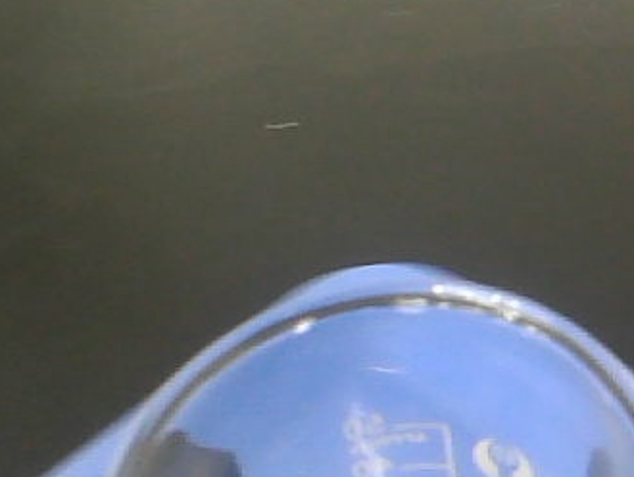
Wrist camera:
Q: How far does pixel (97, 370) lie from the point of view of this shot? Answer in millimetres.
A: It's roughly 380 mm from the lens.
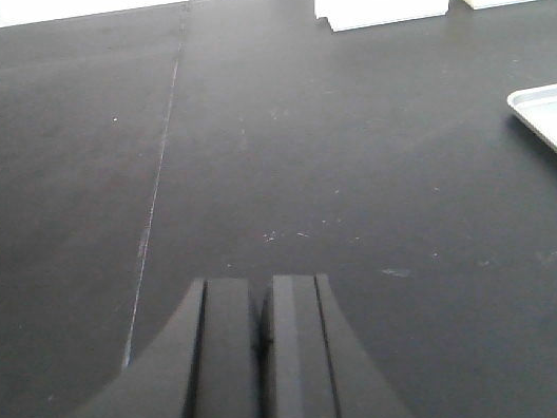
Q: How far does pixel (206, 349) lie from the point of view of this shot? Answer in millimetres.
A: It's roughly 91 mm from the lens.
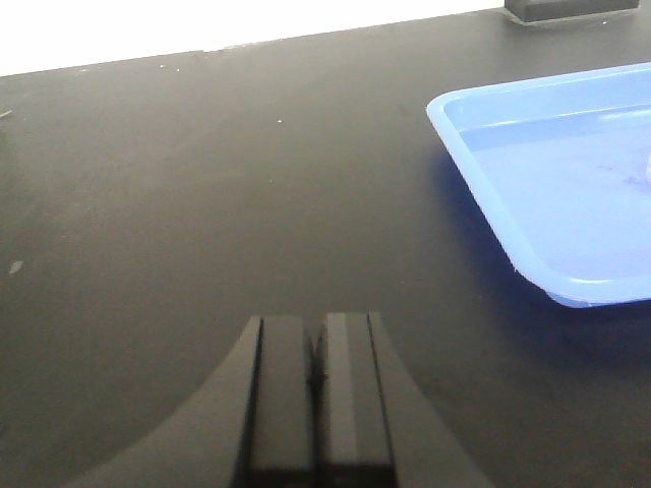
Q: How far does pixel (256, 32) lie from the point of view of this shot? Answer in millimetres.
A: It's roughly 746 mm from the lens.
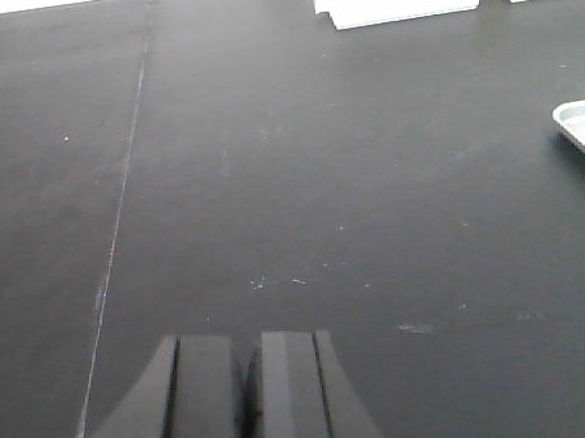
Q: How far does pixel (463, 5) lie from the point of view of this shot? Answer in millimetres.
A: It's roughly 591 mm from the lens.
